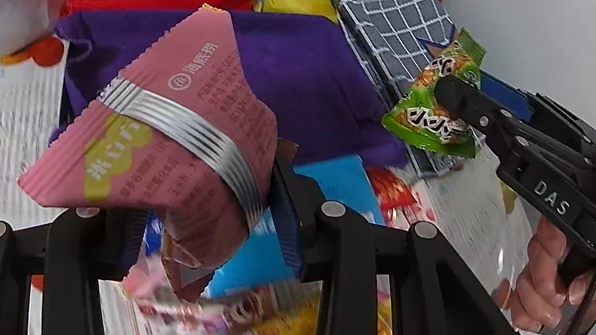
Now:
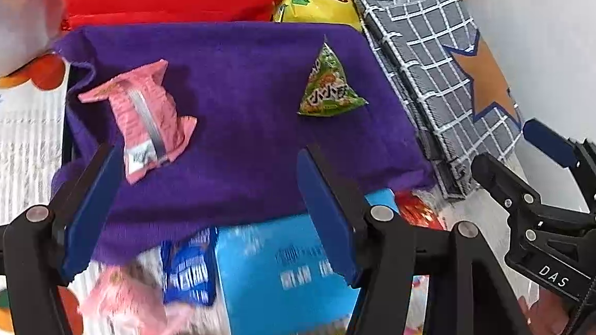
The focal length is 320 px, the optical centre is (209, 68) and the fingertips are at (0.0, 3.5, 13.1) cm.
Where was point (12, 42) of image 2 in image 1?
[17, 22]
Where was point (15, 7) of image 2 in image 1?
out of view
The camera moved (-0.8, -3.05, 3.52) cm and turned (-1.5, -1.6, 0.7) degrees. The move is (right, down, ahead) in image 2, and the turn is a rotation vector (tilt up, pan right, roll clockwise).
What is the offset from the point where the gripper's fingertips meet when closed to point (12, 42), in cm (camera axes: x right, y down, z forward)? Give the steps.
Same point in image 1: (17, 22)
Lens distortion: too large to triangulate
Depth ≈ 27.2 cm
Right of the camera ≈ -19.5 cm
Down from the camera ≈ -2.5 cm
From the fingertips = (right, down, depth) - fingertips = (-19.5, -2.5, 27.2) - (0.0, 3.5, 13.1) = (-19.5, -6.0, 14.1) cm
Between the fingers? no
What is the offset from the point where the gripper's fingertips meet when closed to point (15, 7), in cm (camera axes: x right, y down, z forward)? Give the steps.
Same point in image 1: out of view, so can't triangulate
Depth ≈ 25.8 cm
Right of the camera ≈ -18.3 cm
Down from the camera ≈ -5.8 cm
From the fingertips = (right, down, depth) - fingertips = (-18.3, -5.8, 25.8) - (0.0, 3.5, 13.1) = (-18.3, -9.3, 12.7) cm
Between the fingers? no
